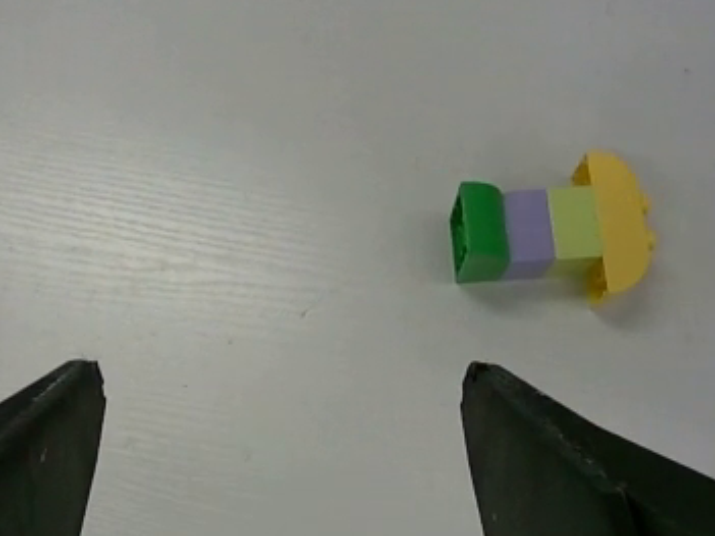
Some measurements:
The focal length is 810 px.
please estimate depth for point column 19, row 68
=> 0.402 metres
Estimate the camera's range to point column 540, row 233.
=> 0.342 metres
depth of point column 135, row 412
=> 0.356 metres
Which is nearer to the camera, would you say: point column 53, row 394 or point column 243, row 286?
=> point column 53, row 394
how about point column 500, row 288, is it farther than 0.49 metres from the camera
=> no
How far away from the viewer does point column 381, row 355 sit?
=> 0.361 metres
